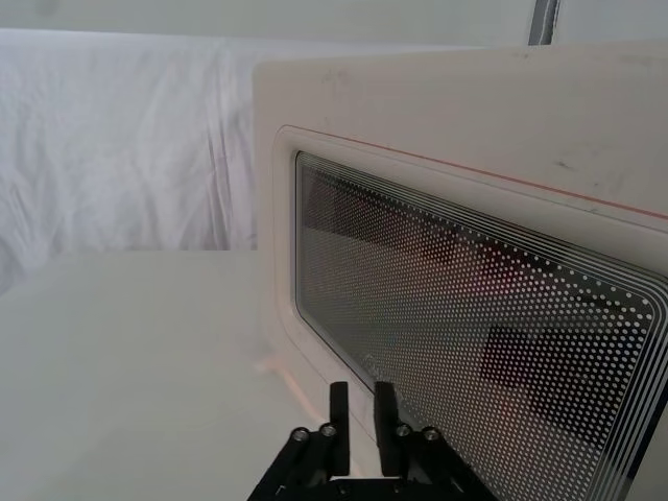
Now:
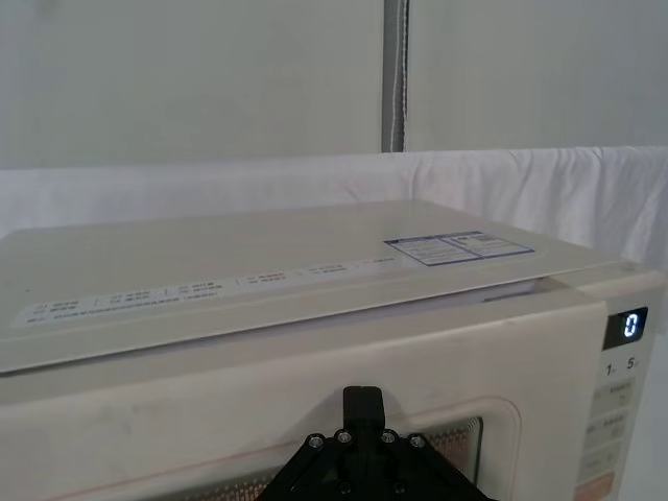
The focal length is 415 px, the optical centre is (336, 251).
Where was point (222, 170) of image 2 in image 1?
[406, 49]
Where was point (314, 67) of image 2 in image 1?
out of view
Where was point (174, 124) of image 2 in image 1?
[355, 28]
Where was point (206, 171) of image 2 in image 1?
[393, 49]
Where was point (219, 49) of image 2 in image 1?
out of view
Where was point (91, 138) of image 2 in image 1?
[294, 35]
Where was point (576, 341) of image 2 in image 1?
out of view
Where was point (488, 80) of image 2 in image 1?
out of view
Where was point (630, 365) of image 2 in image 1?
out of view
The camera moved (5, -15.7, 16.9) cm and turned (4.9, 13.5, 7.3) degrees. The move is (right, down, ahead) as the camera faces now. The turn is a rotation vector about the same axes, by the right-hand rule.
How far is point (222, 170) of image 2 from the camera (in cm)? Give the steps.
Same point in image 1: (406, 49)
Lens distortion: small
Corrected for the turn = (406, 49) rotated by (-4.9, -13.5, -7.3) degrees = (284, 91)
Parallax in y = 91 - 170 = -79 px
Pixels from centre = 91 - 251 = -160 px
Depth = (focal length * move down - pixels from centre * move ahead) / parallax = (415 * (-15.7) - (-160) * 16.9) / (-79) = (-6515.5 - (-2704)) / (-79) = -3811.5 / (-79) = 48.2 cm
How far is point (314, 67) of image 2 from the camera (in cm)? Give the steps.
Same point in image 1: out of view, so can't triangulate
Depth by eye ≈ 70.8 cm
